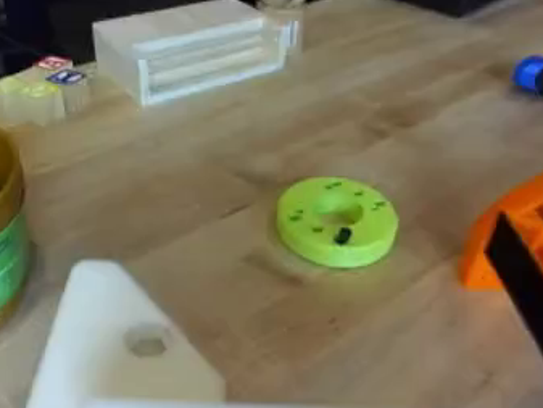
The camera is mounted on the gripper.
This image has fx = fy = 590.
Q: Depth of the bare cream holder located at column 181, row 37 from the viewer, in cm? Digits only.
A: 63.1
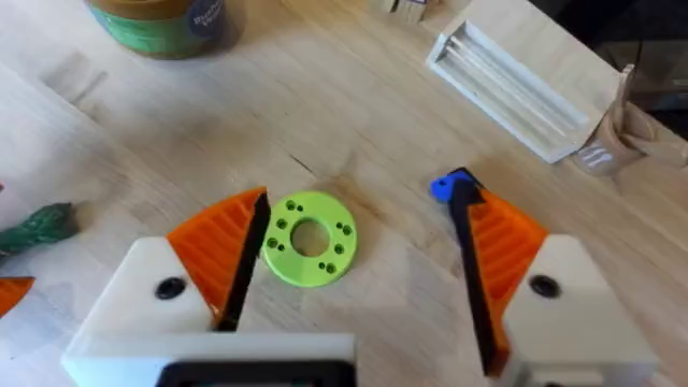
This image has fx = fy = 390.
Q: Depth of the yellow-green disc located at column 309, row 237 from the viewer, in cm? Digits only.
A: 38.0
